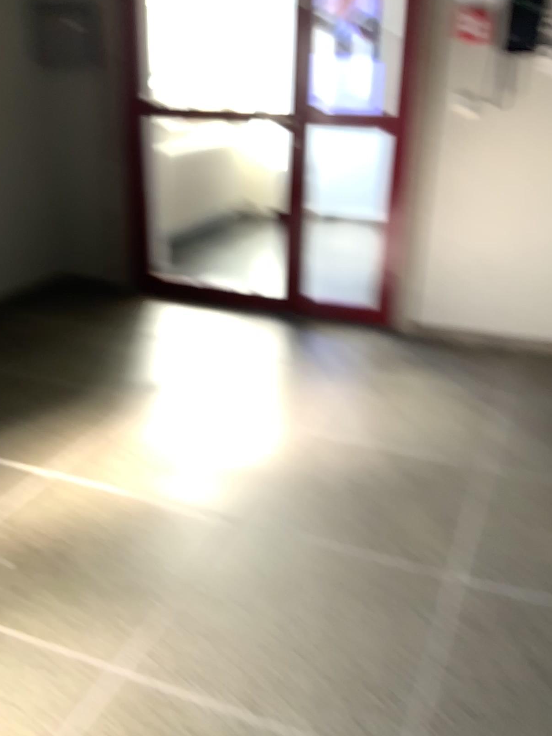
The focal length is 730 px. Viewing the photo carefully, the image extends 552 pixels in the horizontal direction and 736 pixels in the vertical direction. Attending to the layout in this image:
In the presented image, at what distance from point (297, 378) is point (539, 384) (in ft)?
3.69

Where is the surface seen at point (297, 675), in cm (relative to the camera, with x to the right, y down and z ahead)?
(5, 74, 175)

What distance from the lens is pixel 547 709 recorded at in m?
1.68

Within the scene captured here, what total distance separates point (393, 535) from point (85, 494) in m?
1.03

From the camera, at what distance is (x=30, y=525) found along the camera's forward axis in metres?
2.28

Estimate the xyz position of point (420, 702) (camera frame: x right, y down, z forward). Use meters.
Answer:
(0.33, 0.77, 1.68)

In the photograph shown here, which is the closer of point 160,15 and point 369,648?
point 369,648

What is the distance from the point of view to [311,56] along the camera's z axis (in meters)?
3.77

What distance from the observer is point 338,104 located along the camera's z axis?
377 centimetres

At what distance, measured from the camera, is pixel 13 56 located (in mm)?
4020

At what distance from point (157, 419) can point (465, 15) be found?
90.0 inches

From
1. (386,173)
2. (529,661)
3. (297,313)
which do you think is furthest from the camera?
(297,313)

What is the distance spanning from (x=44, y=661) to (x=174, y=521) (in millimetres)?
665

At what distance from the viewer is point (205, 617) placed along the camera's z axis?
1.92 m

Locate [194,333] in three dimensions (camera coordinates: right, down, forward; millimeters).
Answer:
(-440, -186, 3975)

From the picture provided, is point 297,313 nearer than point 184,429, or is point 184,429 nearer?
point 184,429

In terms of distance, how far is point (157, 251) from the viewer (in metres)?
4.72

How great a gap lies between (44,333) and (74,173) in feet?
3.89

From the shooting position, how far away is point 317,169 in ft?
12.9

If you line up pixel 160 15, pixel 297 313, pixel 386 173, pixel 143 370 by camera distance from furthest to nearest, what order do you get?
pixel 160 15 > pixel 297 313 > pixel 386 173 > pixel 143 370

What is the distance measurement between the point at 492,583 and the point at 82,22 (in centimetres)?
365

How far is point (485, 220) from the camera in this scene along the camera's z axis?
3664 mm

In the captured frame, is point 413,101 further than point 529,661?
Yes
